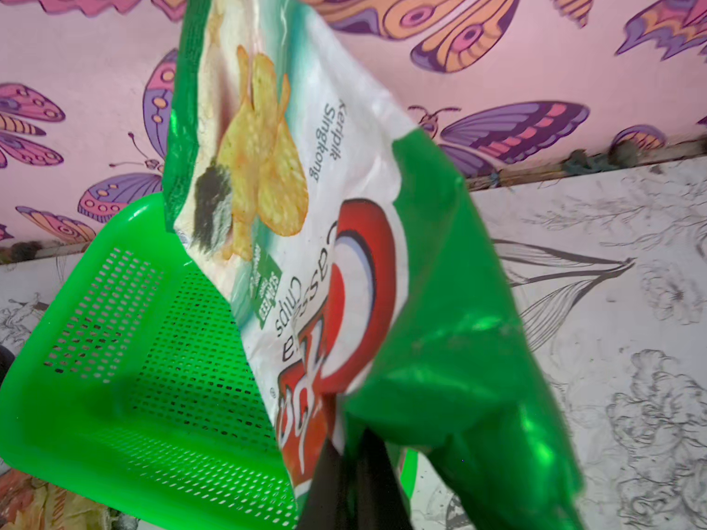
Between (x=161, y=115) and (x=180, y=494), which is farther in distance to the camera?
(x=161, y=115)

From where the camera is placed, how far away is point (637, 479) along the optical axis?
0.851 feet

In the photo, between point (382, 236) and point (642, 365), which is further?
point (642, 365)

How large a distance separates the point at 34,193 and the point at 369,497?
62.0 cm

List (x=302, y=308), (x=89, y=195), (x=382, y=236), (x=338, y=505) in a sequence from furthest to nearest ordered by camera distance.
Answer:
(x=89, y=195), (x=302, y=308), (x=382, y=236), (x=338, y=505)

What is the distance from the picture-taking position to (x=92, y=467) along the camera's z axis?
9.69 inches

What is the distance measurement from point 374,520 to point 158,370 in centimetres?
38.1

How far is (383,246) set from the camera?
9.2cm

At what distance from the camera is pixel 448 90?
13.26 inches

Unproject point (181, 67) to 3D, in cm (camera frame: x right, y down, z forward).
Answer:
(-10.7, -11.5, 19.3)

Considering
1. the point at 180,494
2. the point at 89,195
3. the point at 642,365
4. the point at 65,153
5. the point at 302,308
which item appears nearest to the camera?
the point at 302,308

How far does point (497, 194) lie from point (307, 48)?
0.34 metres

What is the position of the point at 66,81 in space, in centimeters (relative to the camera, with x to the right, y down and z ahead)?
(-29.8, -17.8, 32.3)

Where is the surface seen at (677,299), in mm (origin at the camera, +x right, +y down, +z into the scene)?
(326, 32, 311)

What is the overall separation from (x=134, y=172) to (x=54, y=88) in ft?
0.38

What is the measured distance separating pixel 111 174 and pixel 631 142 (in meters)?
0.69

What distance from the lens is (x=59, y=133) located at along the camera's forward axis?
0.37 metres

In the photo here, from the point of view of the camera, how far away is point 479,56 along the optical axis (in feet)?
1.01

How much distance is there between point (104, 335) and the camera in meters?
0.35

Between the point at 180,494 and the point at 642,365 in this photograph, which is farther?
the point at 642,365

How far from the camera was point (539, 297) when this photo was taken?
13.24 inches

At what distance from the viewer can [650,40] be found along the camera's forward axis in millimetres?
301

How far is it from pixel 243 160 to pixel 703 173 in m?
0.51
